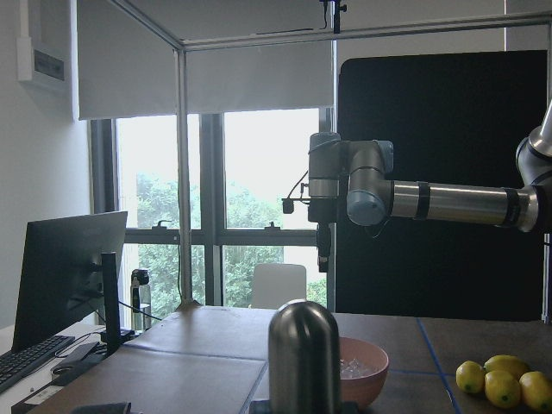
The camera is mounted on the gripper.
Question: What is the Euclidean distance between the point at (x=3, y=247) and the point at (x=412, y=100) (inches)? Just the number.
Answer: 93.4

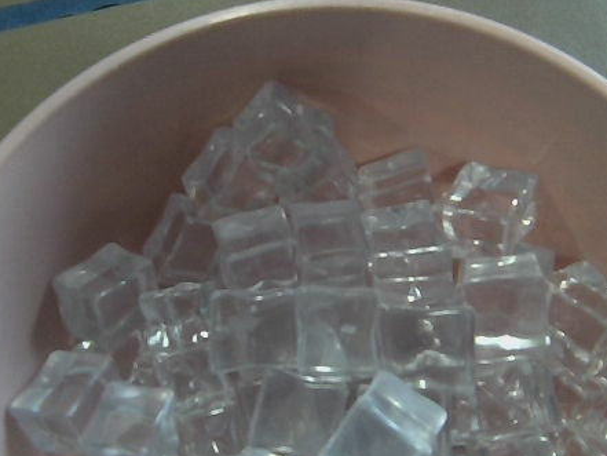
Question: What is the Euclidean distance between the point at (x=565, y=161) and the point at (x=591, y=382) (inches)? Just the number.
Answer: 2.5

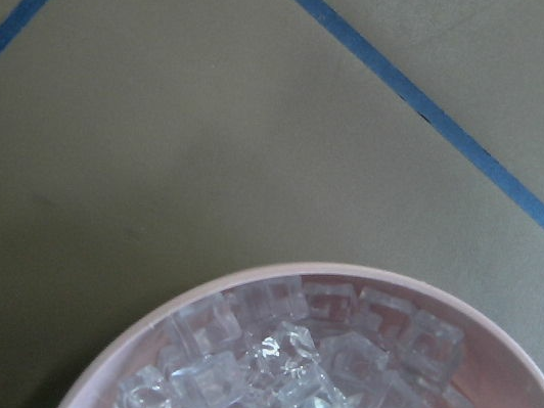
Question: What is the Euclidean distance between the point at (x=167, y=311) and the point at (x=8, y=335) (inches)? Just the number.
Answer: 5.7

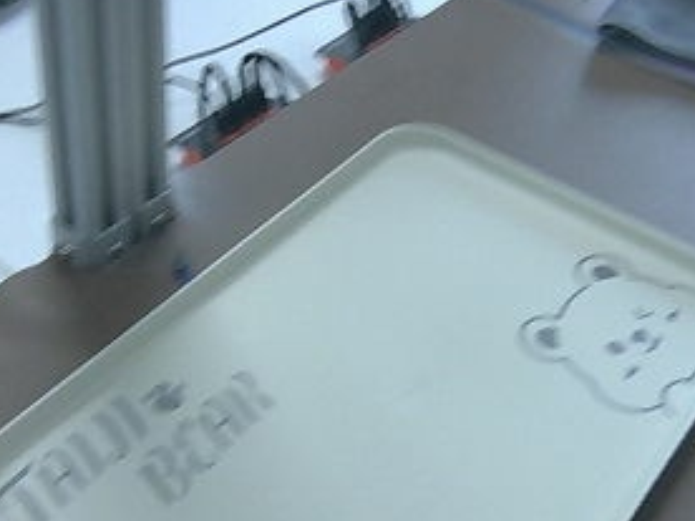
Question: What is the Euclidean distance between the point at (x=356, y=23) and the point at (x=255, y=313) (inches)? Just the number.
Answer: 17.2

